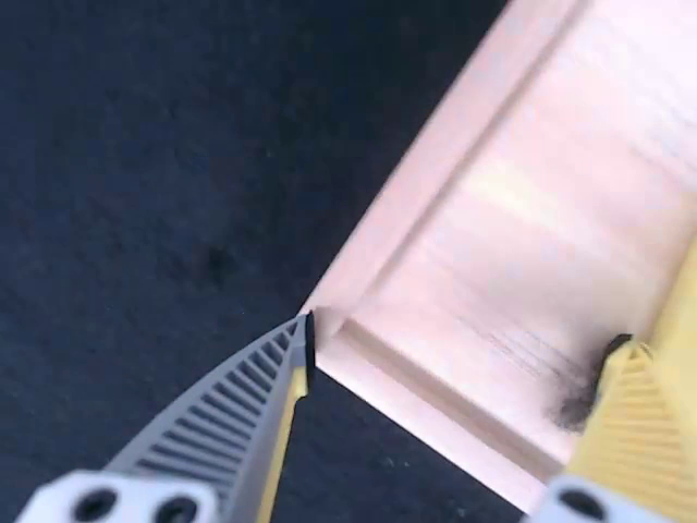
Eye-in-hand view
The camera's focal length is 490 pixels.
Need depth of the point at column 57, row 97 from the camera. Give it in inches. Roughly is fine. Answer: I'd say 5 in.
What's the depth to the point at column 498, row 387 (inches)? Roughly is fine. Answer: I'd say 5 in.
Compared with the point at column 479, row 290, is the point at column 76, row 294 closer to the camera? Write 1 for yes and 0 for no. Answer: 0
i need the depth for the point at column 337, row 313
Give it in inches. Roughly is fine. Answer: About 5 in.
So how far away from us is the point at column 595, row 180 in this picture (inches)? Roughly is fine. Answer: Looks like 4 in.
